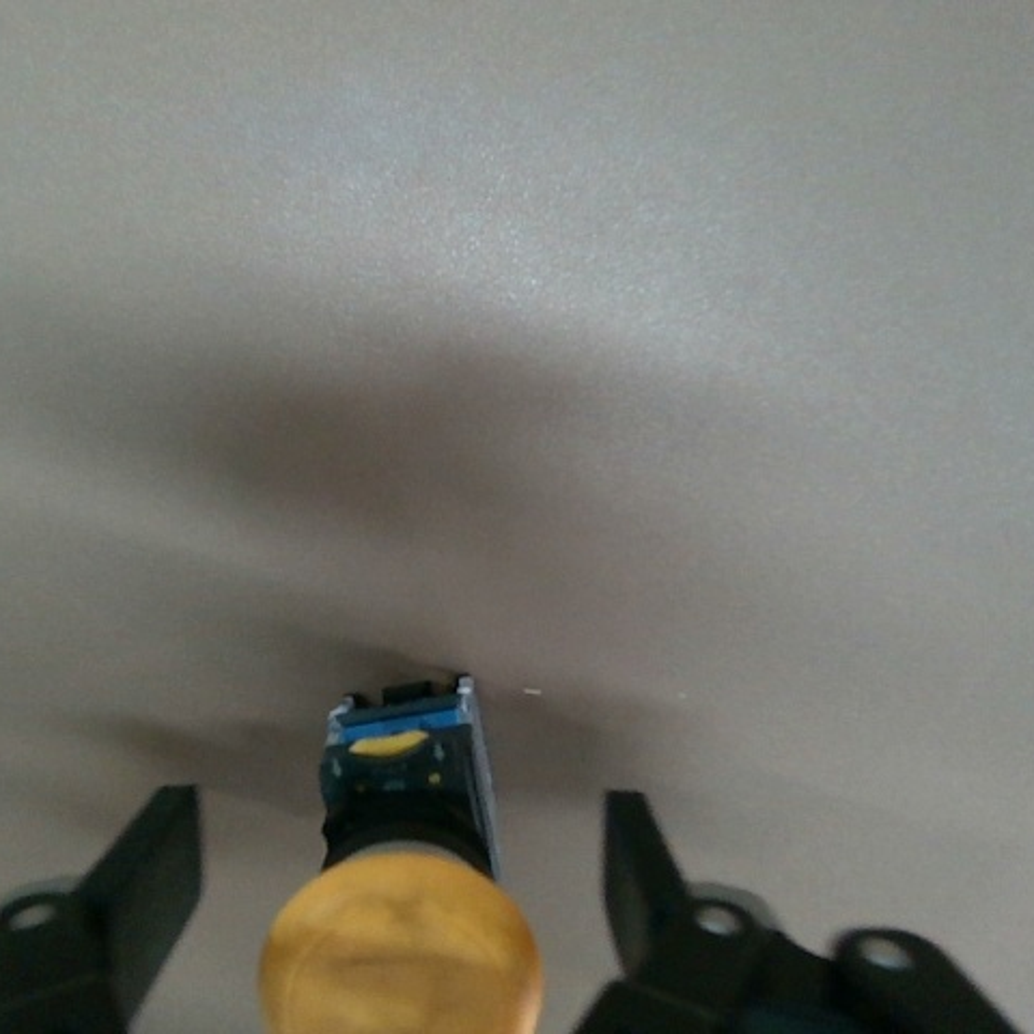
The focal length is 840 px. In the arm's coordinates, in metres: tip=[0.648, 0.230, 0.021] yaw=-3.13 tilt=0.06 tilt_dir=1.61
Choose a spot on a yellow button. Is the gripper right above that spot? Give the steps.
Yellow button: at (403, 938)
Spot straight below the gripper: (414, 766)
Gap right in the picture ≈ 0.003 m
Gap up in the picture ≈ 0.016 m, after correcting for the viewing angle (in raw pixels, the point is below the landing spot)
Picture right, in the arm's axes = (cos(yaw), sin(yaw)) = (cos(-3.13), sin(-3.13)) = (-1.000, -0.012)
Picture up, in the arm's axes = (-sin(yaw), cos(yaw)) = (0.012, -1.000)
Move = gap right · picture right + gap up · picture up = 0.003 · (-1.000, -0.012) + 0.016 · (0.012, -1.000) = (-0.003, -0.016) m
Target = tip + move = (0.648, 0.230) + (-0.003, -0.016) = (0.645, 0.214) m
Length of the move = √((-0.003)² + (-0.016)²) = 0.016 m
Lined up (within 0.02 m)? 0.016 < 0.02, so yes
